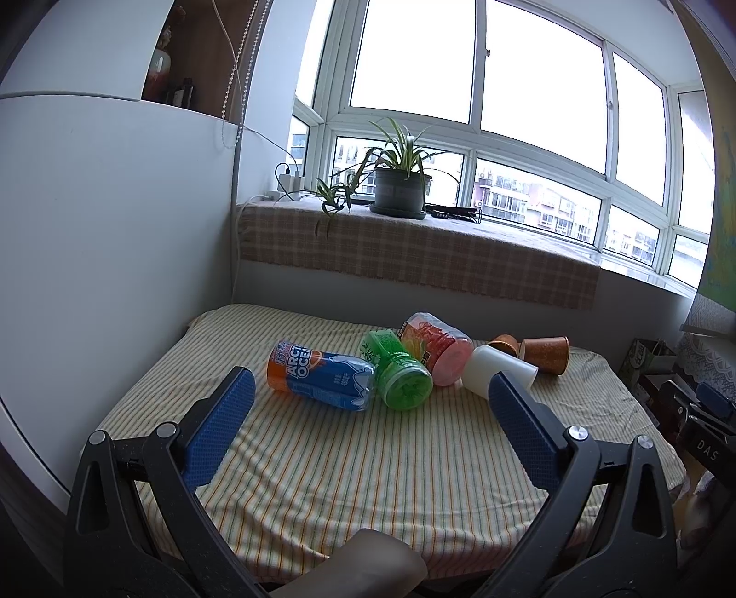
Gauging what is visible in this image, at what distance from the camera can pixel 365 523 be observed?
0.609 feet

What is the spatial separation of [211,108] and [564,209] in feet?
5.32

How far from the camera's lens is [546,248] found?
601 millimetres

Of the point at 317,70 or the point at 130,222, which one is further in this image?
the point at 317,70

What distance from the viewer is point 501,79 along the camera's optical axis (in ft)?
3.39

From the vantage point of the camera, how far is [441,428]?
0.31m

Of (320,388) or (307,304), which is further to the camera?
(307,304)

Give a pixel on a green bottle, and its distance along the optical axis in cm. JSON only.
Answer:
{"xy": [397, 376], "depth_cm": 31.5}

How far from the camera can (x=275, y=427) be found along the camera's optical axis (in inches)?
10.95

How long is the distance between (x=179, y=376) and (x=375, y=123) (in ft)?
4.17

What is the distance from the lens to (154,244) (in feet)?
1.23

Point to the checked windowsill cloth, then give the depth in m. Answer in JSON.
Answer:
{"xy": [460, 257], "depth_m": 0.591}

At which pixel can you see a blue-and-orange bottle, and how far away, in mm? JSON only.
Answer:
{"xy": [319, 379], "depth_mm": 305}

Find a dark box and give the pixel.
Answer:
(646, 359)

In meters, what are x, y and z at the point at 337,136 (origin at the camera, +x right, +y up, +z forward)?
(-0.153, 0.740, 1.204)

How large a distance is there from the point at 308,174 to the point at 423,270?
0.88m

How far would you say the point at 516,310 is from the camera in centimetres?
61.5

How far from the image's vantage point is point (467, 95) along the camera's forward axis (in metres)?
1.08

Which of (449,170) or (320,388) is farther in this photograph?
(449,170)

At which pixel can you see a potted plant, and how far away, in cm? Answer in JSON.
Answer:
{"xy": [399, 188], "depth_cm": 65.0}

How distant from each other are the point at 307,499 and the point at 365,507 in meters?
0.05

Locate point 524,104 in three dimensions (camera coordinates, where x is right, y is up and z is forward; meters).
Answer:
(0.802, 0.971, 1.068)

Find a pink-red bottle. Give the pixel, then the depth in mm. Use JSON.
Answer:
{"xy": [435, 347], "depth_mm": 364}
